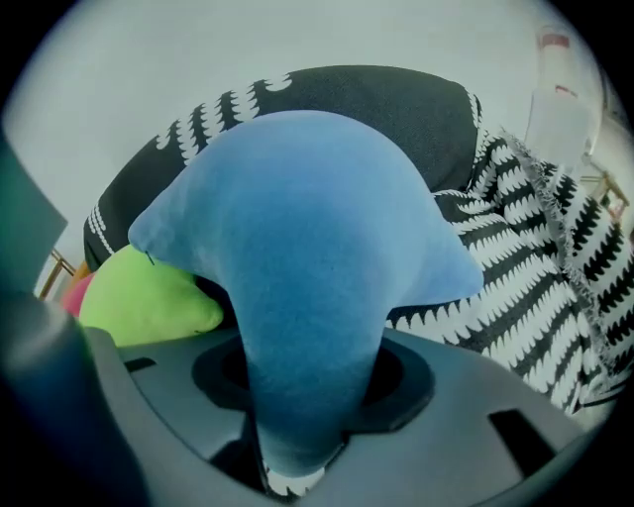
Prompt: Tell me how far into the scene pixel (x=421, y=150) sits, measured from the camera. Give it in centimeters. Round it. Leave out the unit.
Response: 25

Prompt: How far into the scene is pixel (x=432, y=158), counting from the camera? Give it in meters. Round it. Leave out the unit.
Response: 0.26

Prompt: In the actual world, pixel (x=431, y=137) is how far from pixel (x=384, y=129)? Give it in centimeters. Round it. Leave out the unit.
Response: 12

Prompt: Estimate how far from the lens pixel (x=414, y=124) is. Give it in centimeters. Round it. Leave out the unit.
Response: 22

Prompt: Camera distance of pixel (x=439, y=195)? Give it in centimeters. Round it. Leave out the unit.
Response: 30

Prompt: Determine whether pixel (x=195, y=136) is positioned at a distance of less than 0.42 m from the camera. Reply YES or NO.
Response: YES

